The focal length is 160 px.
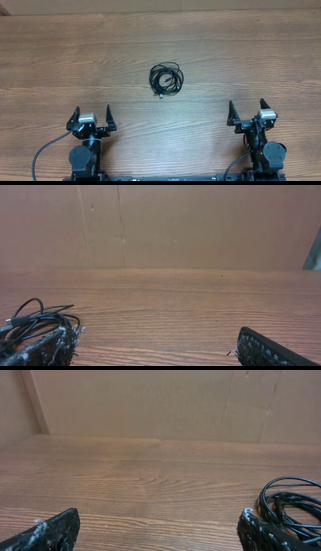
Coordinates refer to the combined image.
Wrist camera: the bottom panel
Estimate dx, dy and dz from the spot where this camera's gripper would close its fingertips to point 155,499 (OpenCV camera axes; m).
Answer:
(-0.010, 0.048, 0.246)

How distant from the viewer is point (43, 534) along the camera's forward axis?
67 millimetres

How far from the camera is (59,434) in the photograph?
647 mm

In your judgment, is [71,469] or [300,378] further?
[300,378]

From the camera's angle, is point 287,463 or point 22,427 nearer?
point 287,463

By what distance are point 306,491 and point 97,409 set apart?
0.659 metres

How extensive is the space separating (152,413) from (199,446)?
20.1cm

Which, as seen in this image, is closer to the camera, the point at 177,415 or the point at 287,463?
the point at 287,463

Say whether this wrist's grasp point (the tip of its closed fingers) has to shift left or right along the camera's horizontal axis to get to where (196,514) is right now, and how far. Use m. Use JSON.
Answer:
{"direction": "right", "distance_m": 0.069}

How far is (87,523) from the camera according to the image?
290mm

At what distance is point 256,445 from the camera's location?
575 millimetres

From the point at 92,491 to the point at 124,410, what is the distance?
0.336 m

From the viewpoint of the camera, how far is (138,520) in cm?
29.5

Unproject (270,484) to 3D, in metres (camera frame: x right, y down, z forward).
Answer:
(0.240, 0.051, 0.354)

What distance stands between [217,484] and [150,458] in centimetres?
20.7

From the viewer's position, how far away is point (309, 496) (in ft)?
1.164

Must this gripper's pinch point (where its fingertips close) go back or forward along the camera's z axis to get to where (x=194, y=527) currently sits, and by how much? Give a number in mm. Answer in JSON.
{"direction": "forward", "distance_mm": 189}

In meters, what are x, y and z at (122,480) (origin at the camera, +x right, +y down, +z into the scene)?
(-0.094, 0.047, 0.397)

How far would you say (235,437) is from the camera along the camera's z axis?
60.0 cm

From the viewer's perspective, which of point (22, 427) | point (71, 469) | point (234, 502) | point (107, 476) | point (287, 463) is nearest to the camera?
point (234, 502)

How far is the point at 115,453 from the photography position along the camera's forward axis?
0.515m

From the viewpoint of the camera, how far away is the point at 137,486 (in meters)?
0.377

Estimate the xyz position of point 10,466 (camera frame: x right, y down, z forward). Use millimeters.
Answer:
(-415, 16, 445)

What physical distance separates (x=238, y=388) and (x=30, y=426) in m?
0.771

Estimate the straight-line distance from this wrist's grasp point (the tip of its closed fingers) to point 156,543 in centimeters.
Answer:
19.0

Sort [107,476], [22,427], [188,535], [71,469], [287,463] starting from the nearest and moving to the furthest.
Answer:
[188,535], [107,476], [71,469], [287,463], [22,427]

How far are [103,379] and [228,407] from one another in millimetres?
432
